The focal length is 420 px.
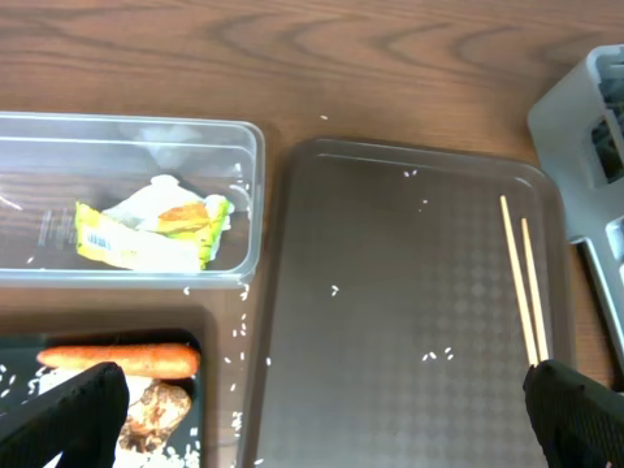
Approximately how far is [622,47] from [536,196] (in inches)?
6.29

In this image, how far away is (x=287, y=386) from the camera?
1.244 feet

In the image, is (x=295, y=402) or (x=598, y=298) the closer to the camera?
(x=295, y=402)

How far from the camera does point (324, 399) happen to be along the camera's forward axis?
1.237 feet

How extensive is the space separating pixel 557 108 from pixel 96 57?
503 mm

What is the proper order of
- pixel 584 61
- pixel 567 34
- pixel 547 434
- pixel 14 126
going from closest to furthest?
pixel 547 434 < pixel 14 126 < pixel 584 61 < pixel 567 34

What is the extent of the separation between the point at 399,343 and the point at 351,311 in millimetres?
54

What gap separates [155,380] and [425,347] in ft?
0.799

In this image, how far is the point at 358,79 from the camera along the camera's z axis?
19.10 inches

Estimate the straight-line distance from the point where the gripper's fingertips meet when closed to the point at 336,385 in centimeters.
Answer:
30.4

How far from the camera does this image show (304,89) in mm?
478

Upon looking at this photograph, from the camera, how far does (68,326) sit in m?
0.389

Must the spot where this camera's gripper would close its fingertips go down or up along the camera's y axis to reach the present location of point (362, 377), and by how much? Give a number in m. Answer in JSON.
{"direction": "down", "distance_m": 0.097}

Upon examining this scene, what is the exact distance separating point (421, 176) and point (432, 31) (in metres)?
0.200

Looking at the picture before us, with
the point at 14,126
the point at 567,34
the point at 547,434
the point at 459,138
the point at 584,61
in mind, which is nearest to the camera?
the point at 547,434

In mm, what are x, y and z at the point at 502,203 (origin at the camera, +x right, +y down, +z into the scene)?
(203, -32, 440)

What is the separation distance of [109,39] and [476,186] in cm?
44.2

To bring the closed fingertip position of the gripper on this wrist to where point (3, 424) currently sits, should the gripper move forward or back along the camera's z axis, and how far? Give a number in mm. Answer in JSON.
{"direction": "back", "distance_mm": 28}

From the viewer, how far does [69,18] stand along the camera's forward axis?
1.618ft

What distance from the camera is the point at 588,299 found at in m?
0.416

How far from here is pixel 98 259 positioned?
395mm

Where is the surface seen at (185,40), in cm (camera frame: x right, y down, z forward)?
(-14.5, -22.2, 49.1)

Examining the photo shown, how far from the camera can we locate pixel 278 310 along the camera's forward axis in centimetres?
39.9

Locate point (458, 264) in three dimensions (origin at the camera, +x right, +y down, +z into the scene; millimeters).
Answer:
(147, 31, 419)

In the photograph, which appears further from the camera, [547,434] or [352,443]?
[352,443]

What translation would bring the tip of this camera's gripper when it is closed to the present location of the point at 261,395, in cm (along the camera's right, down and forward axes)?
(-4.7, 11.0, 28.1)

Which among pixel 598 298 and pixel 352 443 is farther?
pixel 598 298
